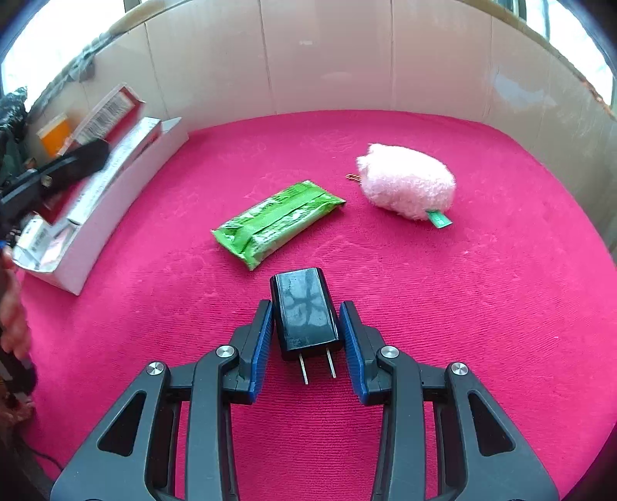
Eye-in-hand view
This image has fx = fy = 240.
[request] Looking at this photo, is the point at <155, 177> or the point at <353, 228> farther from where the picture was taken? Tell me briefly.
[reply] The point at <155, 177> is further.
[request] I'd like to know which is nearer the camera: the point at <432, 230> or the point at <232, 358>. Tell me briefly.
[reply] The closer one is the point at <232, 358>.
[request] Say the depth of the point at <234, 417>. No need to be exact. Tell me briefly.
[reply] Close to 10 cm.
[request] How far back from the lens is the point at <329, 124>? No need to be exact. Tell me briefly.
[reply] The point at <329, 124> sits about 30 cm away.
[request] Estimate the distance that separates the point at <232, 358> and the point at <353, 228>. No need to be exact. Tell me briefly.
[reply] approx 13 cm
